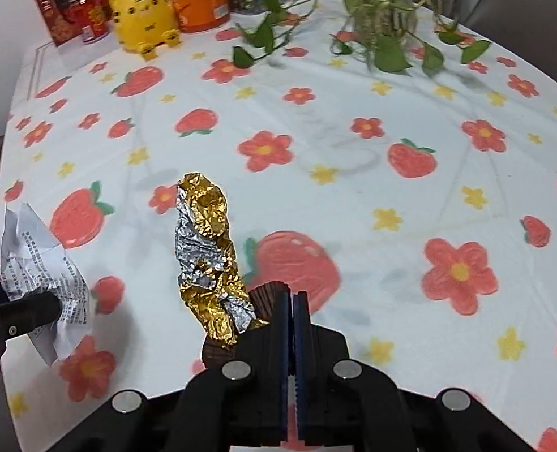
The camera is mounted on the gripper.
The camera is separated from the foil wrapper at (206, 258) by 0.126 meters.
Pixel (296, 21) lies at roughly 0.513 meters from the camera.
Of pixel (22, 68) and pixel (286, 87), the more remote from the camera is pixel (22, 68).
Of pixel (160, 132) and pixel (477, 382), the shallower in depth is pixel (477, 382).
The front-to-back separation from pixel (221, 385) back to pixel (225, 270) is 0.053 meters.
